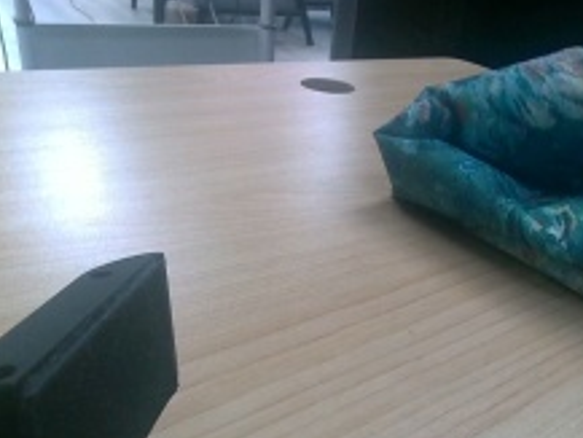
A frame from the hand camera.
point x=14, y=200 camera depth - 11.4 inches
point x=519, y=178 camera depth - 11.1 inches
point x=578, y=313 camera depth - 8.9 inches
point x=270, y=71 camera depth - 21.8 inches
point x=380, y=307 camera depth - 8.8 inches
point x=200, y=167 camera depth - 13.3 inches
